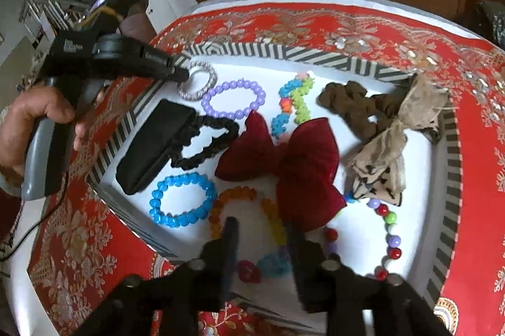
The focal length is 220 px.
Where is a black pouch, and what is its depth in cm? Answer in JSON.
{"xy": [147, 156], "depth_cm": 18.6}
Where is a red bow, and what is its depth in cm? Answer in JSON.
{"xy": [305, 164], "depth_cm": 14.7}
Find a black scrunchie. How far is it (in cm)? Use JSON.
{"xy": [182, 140], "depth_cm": 20.8}
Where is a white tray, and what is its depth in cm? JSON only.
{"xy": [428, 211], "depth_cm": 13.2}
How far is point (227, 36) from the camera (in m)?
0.315
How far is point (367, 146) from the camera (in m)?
0.142
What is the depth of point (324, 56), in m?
0.191
